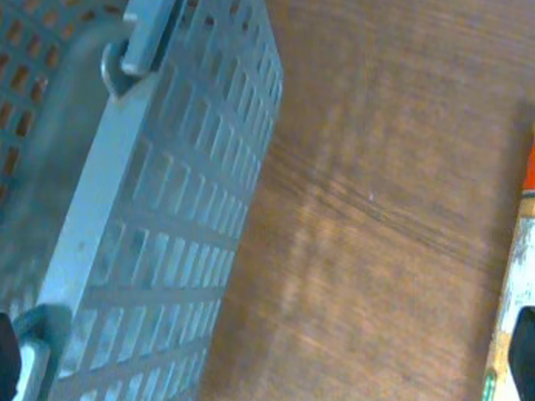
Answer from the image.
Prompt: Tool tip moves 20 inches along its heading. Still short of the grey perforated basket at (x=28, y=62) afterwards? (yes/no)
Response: No.

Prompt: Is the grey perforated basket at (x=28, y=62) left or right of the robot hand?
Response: Left for the grey perforated basket at (x=28, y=62).

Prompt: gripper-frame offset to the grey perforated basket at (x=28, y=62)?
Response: It's 8.7 inches to the left, 1.9 inches down and 14.9 inches forward in the gripper's frame.

